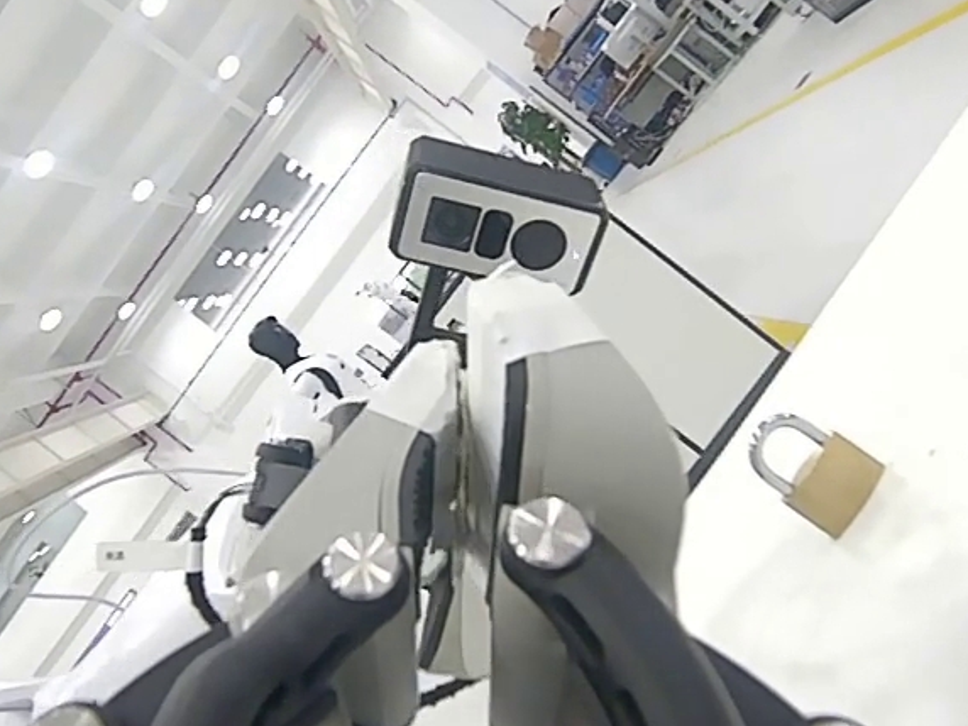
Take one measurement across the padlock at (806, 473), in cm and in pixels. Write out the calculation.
True size ≈ 4.1 cm
Edges: (785, 503), (833, 435)
Apparent size = √((833 − 785)² + (503 − 435)²) = 83 px
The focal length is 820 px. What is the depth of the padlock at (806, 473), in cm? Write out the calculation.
Distance = focal length × true size ÷ apparent size = 820 × 4.1 ÷ 83 = 40.5 cm
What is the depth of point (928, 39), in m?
3.10
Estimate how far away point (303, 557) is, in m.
0.09
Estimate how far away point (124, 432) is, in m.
6.48
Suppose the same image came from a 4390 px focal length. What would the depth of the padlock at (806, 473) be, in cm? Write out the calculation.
Distance = focal length × true size ÷ apparent size = 4390 × 4.1 ÷ 83 = 216.9 cm
